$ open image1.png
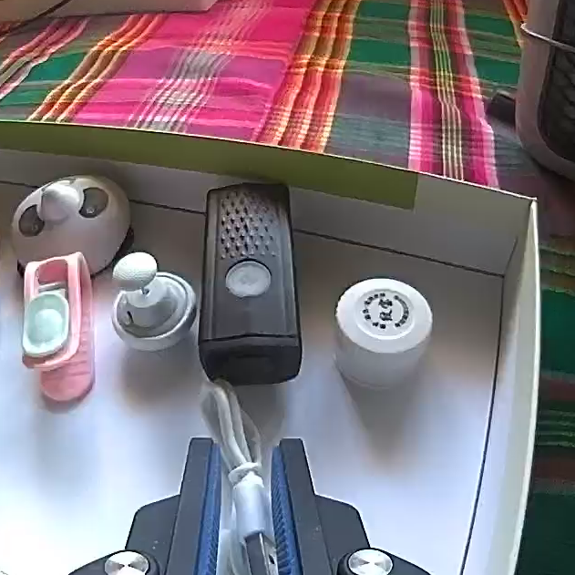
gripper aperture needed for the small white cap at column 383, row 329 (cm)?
2.6
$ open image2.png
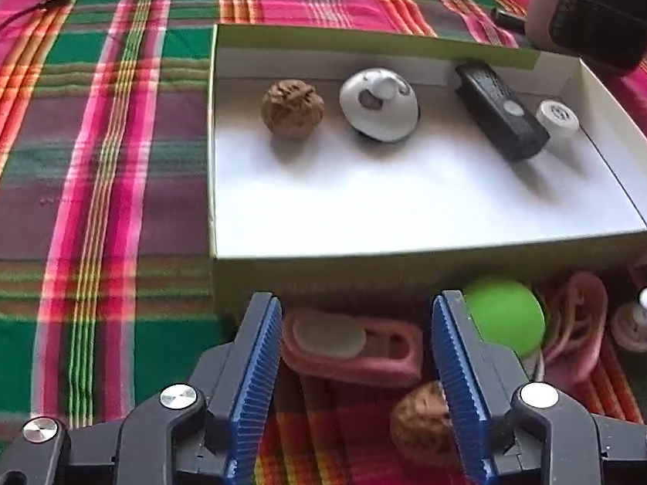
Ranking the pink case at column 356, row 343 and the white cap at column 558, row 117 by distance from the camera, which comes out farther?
white cap
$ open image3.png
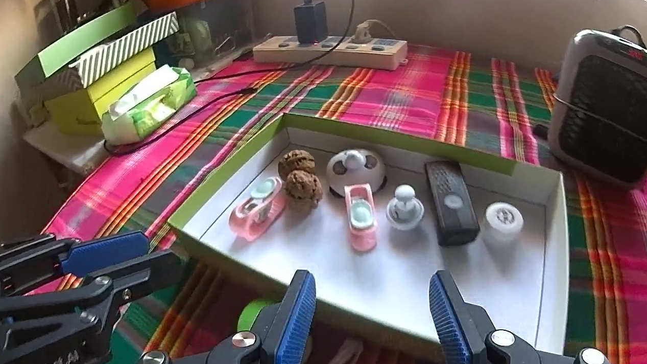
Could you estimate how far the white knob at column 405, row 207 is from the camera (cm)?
20.2
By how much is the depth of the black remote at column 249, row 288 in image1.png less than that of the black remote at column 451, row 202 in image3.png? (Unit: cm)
4.7
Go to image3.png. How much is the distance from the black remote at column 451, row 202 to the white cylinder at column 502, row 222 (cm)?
3.7
